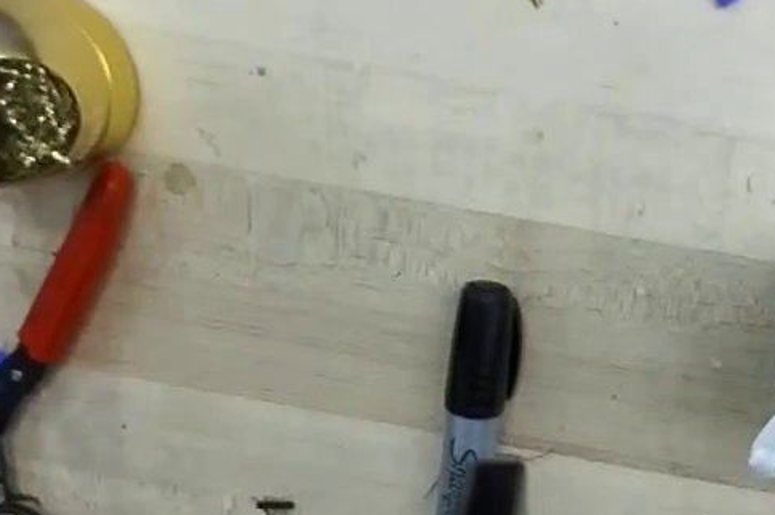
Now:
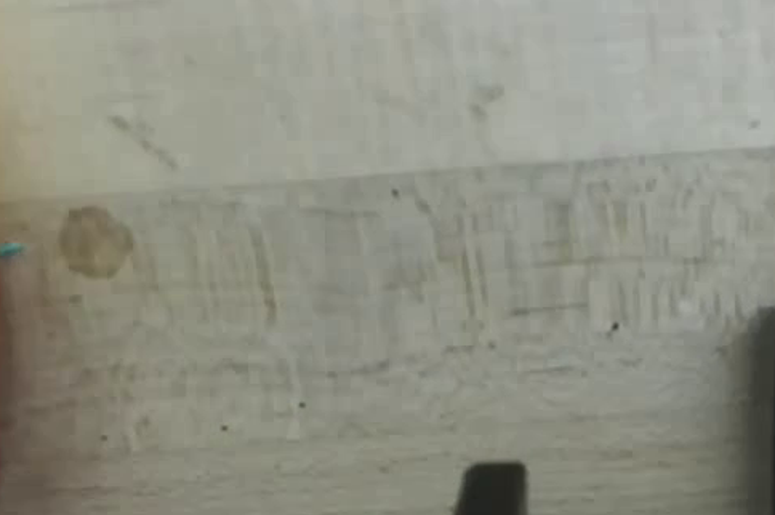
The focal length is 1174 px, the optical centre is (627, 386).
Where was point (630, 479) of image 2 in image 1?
[394, 345]
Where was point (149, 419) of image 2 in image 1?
[185, 262]
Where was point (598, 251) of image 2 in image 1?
[396, 238]
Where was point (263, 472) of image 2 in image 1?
[229, 299]
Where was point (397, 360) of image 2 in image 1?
[299, 264]
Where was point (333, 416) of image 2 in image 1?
[266, 282]
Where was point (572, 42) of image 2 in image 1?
[400, 145]
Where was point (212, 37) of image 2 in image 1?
[248, 106]
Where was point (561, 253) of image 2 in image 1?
[380, 234]
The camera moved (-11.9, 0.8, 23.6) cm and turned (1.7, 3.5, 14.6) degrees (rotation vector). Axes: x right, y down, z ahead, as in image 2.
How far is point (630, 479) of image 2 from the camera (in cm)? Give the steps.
Match in image 1: (394, 345)
Lens distortion: small
Corrected for the turn = (394, 345) rotated by (-1.7, -3.5, -14.6) degrees = (321, 449)
Shift in x = 321 - 630 = -309 px
Pixels from centre = 321 - 627 = -306 px
Depth = (focal length * move right - pixels from centre * move ahead) / shift = (1174 * (-11.9) - (-306) * 23.6) / (-309) = (-13970.6 - (-7221.6)) / (-309) = -6749 / (-309) = 21.8 cm
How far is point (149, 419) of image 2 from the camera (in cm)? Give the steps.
Match in image 1: (185, 262)
Lens distortion: small
Corrected for the turn = (185, 262) rotated by (-1.7, -3.5, -14.6) degrees = (89, 421)
Shift in x = 89 - 149 = -60 px
Pixels from centre = 89 - 627 = -538 px
Depth = (focal length * move right - pixels from centre * move ahead) / shift = (1174 * (-11.9) - (-538) * 23.6) / (-60) = (-13970.6 - (-12696.8)) / (-60) = -1273.8 / (-60) = 21.2 cm
